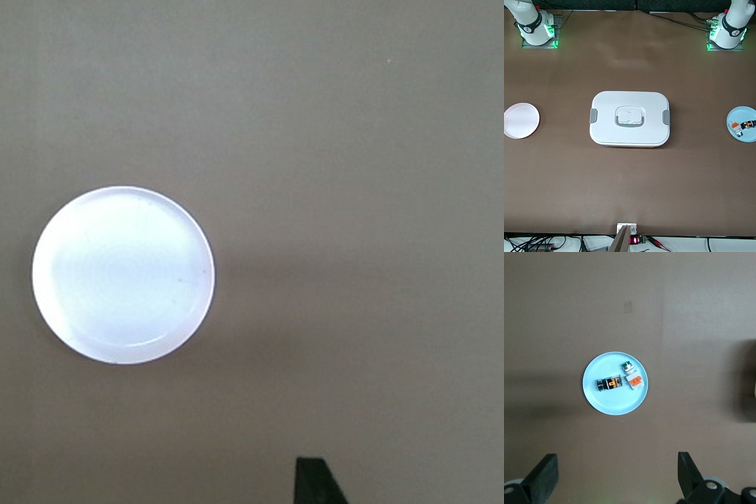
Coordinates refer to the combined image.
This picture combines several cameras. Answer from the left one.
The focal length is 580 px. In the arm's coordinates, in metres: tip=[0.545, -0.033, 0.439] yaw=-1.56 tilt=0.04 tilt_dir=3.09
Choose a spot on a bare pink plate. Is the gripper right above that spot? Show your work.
Bare pink plate: at (122, 273)
Where the gripper would land: (155, 252)
Gap right in the image: about -0.034 m
Gap up in the image: about -0.022 m
Image right, in the arm's axes = (cos(yaw), sin(yaw)) = (cos(-1.56), sin(-1.56)) = (0.011, -1.000)
Image up, in the arm's axes = (-sin(yaw), cos(yaw)) = (1.000, 0.011)
Move = gap right * image right + gap up * image up = -0.034 * (0.011, -1.000) + (-0.022) * (1.000, 0.011) = (-0.022, 0.034) m
New position = tip + move = (0.545, -0.033) + (-0.022, 0.034) = (0.523, 0.001) m
Length of the move = sqrt((-0.022)^2 + 0.034^2) = 0.040 m
Lined up (within 0.02 m)? 0.040 >= 0.02, so no
